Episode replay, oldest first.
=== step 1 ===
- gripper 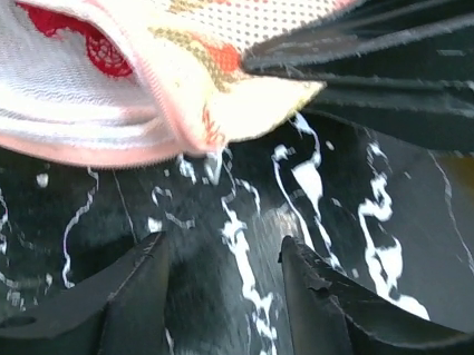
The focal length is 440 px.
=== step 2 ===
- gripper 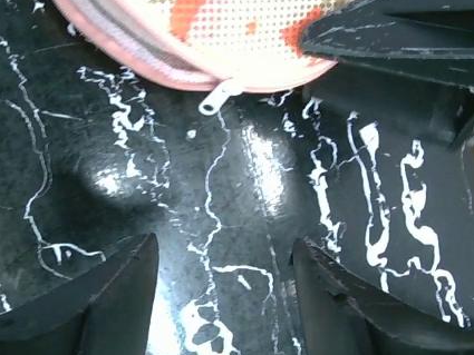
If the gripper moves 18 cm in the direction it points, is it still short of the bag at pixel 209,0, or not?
nope

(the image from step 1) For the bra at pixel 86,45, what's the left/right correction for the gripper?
left: 4.6 cm

